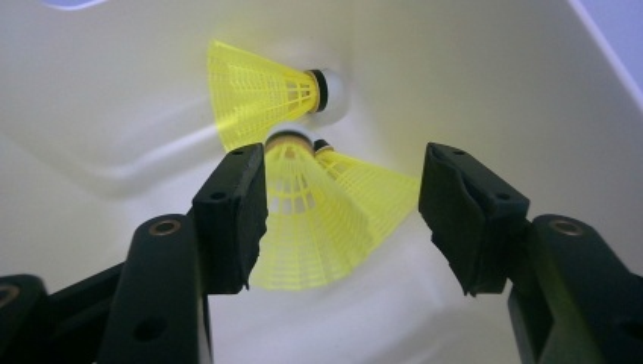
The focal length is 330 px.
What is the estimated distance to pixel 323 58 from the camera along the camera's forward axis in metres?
0.208

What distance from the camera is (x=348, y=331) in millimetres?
200

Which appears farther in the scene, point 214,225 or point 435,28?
point 435,28

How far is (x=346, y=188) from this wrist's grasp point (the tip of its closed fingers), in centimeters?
6.6

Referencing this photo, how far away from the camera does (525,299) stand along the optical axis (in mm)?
71

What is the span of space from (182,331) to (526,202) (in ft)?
0.245

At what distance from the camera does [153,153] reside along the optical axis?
8.23 inches

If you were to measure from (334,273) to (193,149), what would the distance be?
0.392ft

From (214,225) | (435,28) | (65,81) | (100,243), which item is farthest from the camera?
(100,243)

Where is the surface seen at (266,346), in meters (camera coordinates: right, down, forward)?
(-0.033, 0.097, 0.194)

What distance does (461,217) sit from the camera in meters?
0.086

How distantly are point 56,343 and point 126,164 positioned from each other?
0.168 m

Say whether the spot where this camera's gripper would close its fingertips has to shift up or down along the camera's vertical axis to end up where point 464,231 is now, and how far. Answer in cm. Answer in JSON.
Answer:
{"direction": "down", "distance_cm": 1.7}

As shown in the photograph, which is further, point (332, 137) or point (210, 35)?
point (332, 137)

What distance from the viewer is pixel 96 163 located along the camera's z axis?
198 mm

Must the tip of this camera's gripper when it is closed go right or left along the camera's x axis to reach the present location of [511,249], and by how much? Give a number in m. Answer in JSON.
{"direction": "right", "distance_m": 0.040}

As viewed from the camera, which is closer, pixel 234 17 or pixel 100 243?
pixel 234 17

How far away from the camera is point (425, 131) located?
0.161 meters

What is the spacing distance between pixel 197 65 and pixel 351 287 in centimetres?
16.2

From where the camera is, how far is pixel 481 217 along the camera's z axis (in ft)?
0.254

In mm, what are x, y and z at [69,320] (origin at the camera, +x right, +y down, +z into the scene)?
(-50, 27, 64)

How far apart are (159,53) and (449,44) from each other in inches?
5.63

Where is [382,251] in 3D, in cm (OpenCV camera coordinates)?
(3.9, 4.4, 21.0)

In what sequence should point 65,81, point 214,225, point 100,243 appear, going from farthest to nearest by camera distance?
point 100,243
point 65,81
point 214,225

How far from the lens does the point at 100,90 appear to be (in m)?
0.172

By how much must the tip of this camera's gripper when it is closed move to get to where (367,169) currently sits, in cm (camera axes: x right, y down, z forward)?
(2.0, -0.2, 6.6)

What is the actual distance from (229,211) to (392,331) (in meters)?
0.164
